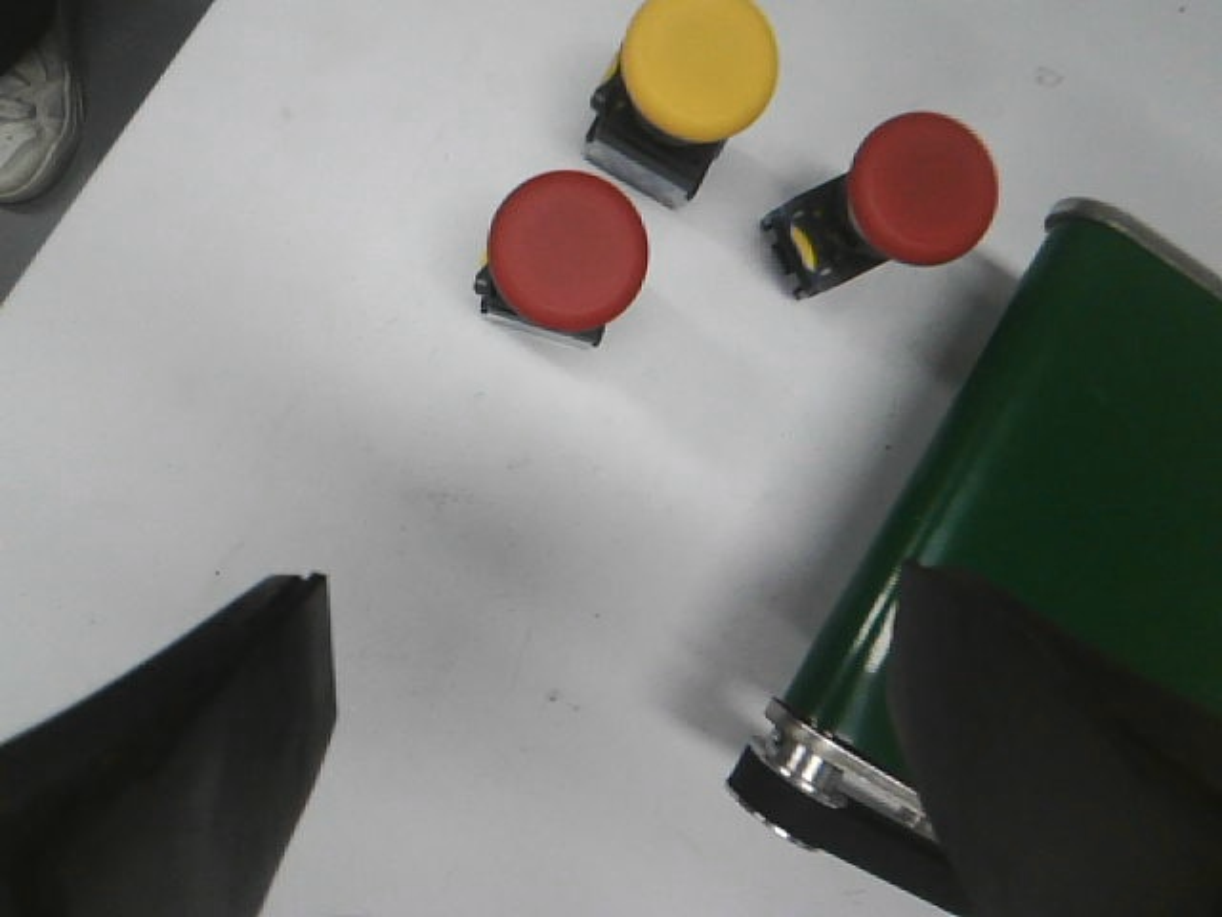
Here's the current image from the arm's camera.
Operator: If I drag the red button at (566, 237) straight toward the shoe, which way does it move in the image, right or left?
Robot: left
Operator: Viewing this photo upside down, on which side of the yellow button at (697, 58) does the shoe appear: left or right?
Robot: right
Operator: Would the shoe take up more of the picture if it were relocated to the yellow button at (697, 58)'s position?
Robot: yes
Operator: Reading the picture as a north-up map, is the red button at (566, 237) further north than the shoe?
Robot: no
